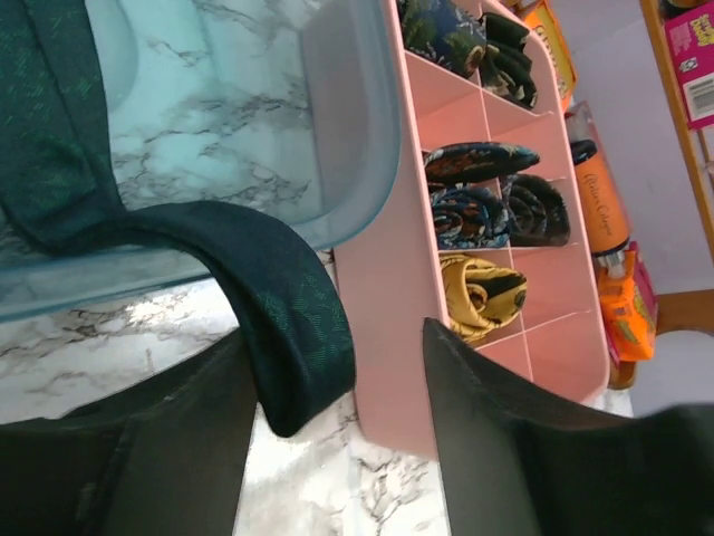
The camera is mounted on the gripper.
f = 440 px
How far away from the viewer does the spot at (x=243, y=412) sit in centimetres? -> It's about 11.9 centimetres away.
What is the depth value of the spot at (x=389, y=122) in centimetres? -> Depth: 21.4 centimetres.
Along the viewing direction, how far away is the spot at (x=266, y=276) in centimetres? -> Around 12.0 centimetres.
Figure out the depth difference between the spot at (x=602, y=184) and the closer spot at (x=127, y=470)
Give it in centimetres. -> Roughly 43.5 centimetres.
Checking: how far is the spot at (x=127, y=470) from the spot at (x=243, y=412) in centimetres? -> Roughly 5.8 centimetres in a straight line.
